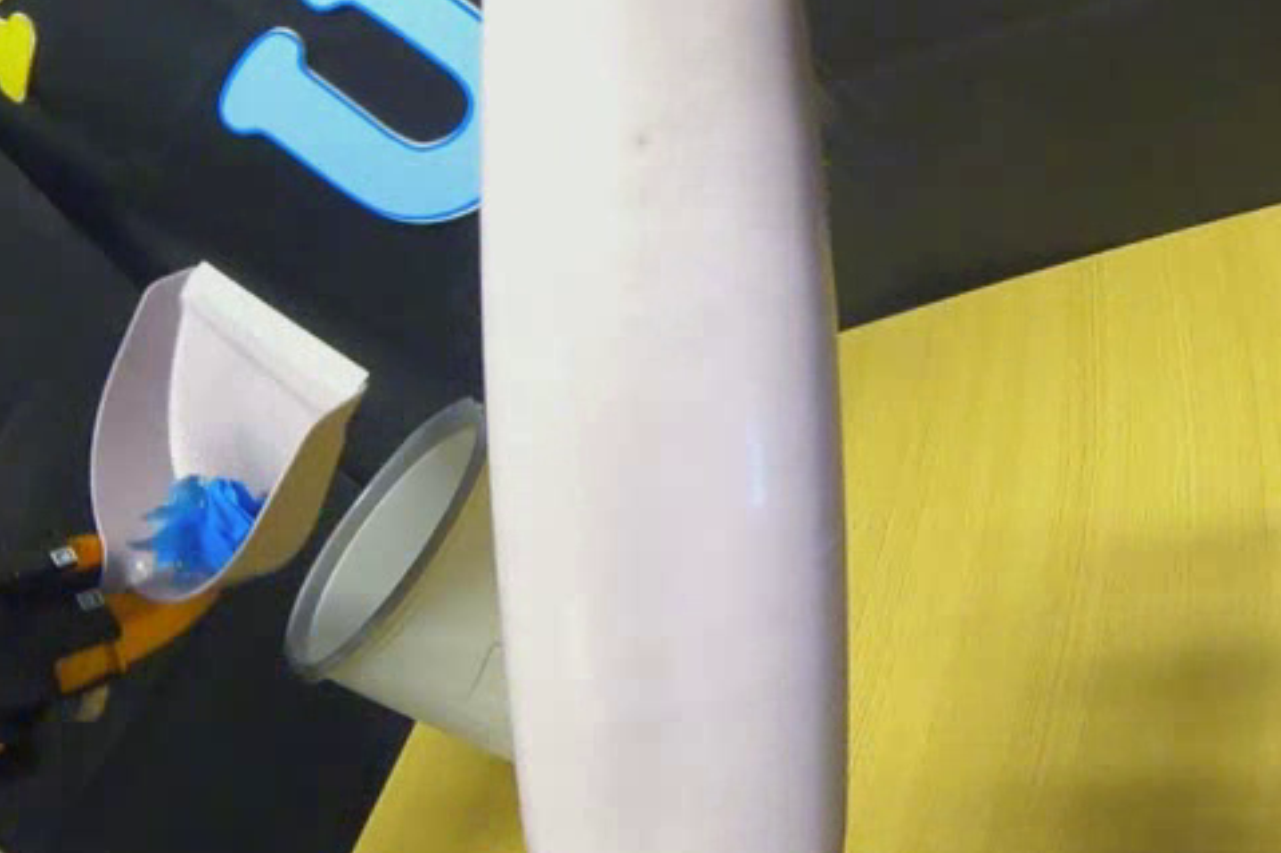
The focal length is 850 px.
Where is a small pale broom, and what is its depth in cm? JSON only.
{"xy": [664, 488], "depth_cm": 8.5}
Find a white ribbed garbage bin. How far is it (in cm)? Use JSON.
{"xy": [407, 594], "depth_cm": 47.2}
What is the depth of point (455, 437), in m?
0.587
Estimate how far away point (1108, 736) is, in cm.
37.8
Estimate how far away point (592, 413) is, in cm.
8.7
